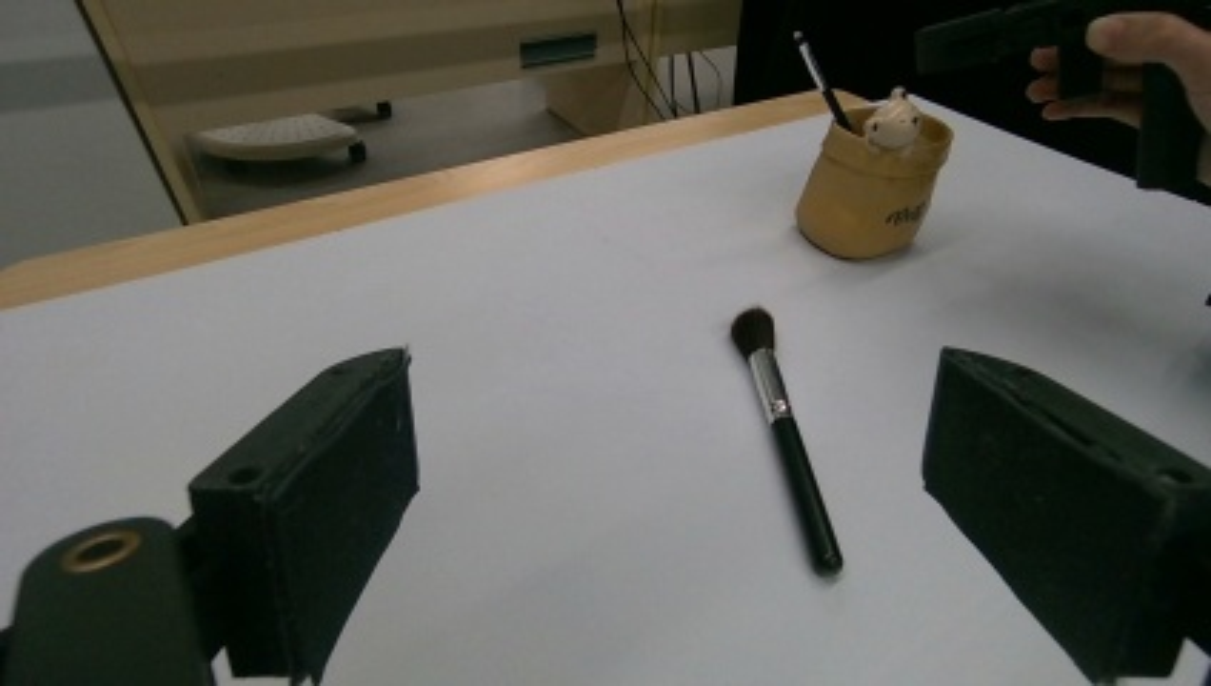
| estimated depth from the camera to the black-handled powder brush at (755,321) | 33.1 cm |
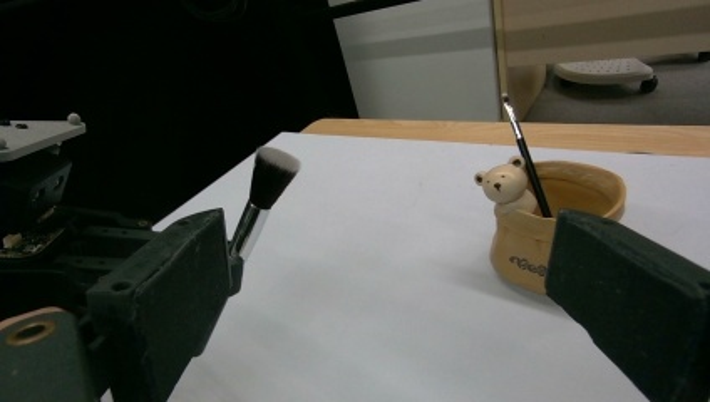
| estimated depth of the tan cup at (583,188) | 25.9 cm |
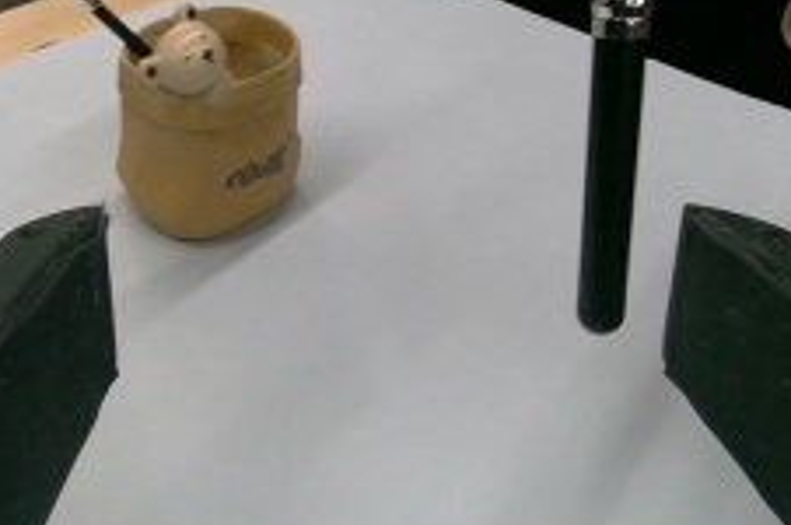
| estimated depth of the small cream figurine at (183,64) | 27.8 cm |
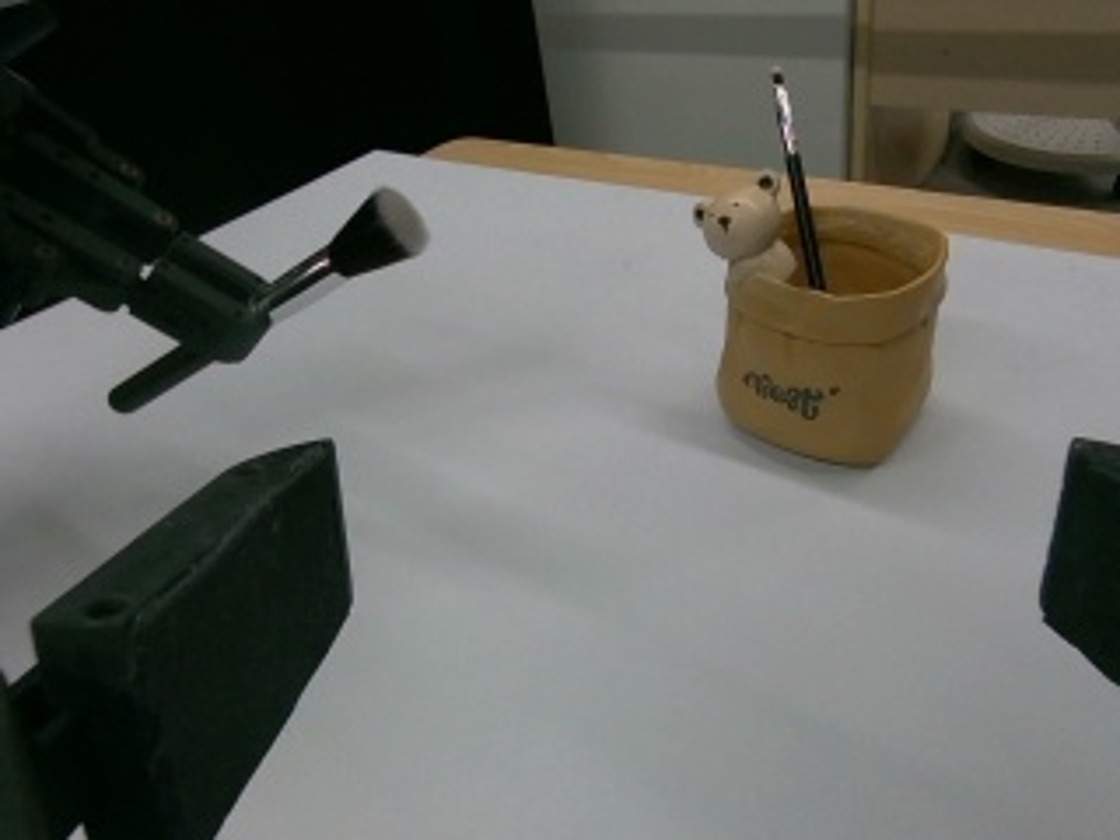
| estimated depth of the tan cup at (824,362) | 26.4 cm |
